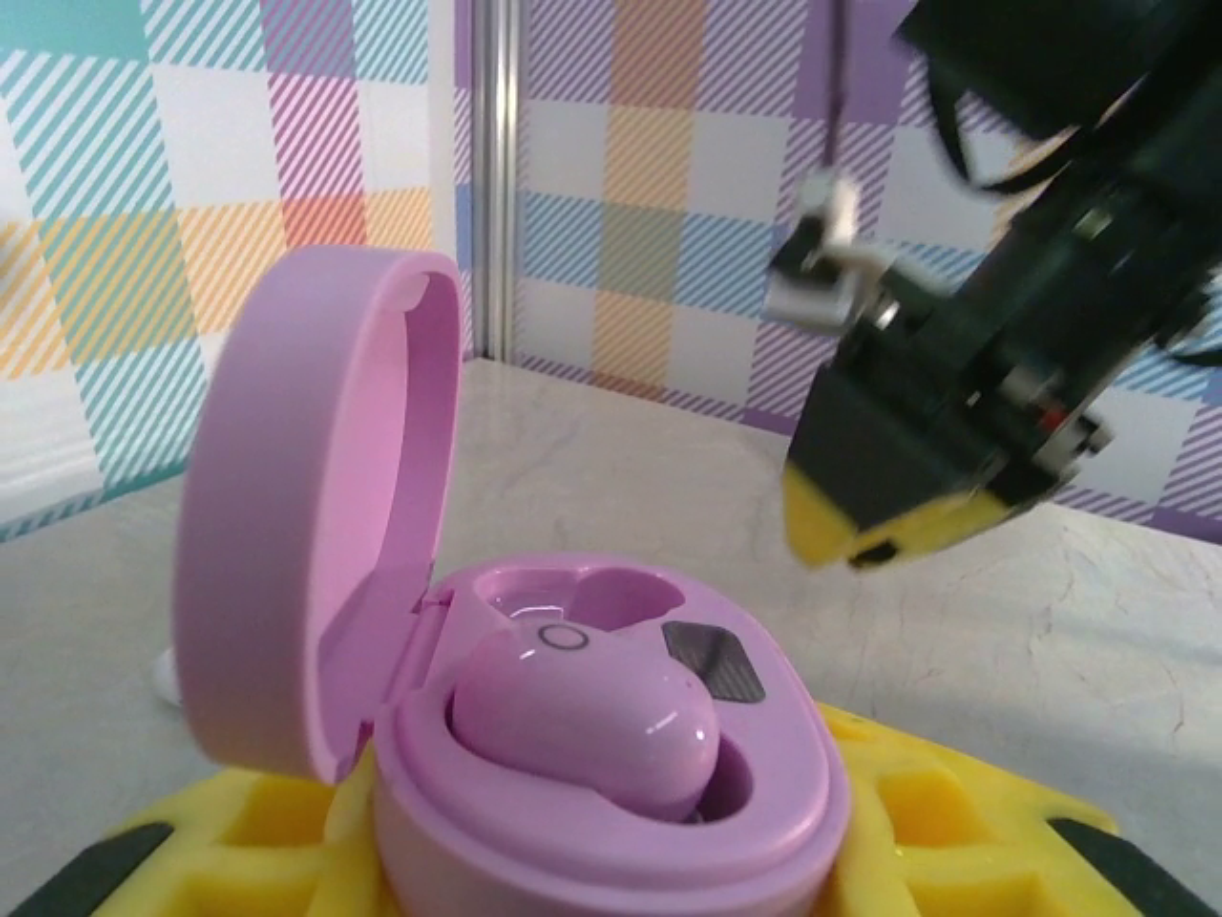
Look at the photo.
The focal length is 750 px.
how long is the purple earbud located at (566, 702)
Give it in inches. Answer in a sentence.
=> Measured end to end, the purple earbud located at (566, 702) is approximately 0.9 in.
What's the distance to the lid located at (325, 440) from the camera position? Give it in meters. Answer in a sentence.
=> From the lens, the lid located at (325, 440) is about 0.047 m away.
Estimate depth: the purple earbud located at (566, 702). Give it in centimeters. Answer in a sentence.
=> Along the camera's viewing axis, the purple earbud located at (566, 702) is 5.8 cm out.
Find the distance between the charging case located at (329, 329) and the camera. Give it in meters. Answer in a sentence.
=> From the lens, the charging case located at (329, 329) is about 0.050 m away.
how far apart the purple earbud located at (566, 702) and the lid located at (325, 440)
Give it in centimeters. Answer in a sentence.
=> The 3D distance between the purple earbud located at (566, 702) and the lid located at (325, 440) comes to 2.7 cm.
